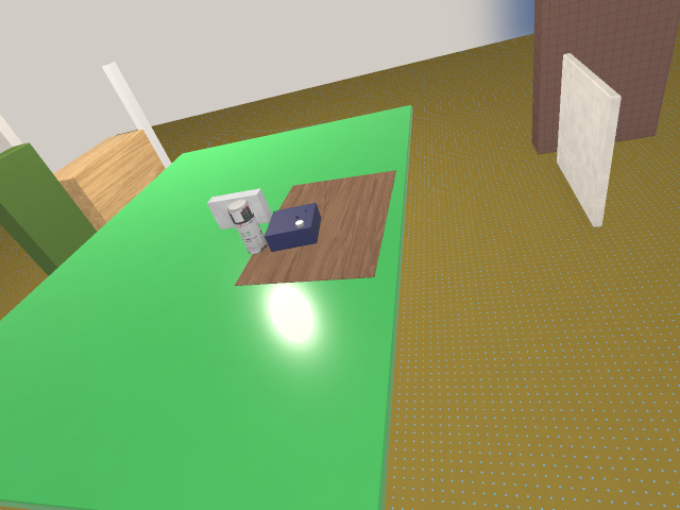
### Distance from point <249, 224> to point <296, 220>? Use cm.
11.6 centimetres

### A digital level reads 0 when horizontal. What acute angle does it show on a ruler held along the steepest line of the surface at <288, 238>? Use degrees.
89°

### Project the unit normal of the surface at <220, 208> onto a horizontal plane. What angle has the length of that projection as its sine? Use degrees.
90°

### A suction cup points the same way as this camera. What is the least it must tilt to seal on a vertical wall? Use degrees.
35°

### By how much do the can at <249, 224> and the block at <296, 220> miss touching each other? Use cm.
1.4 centimetres

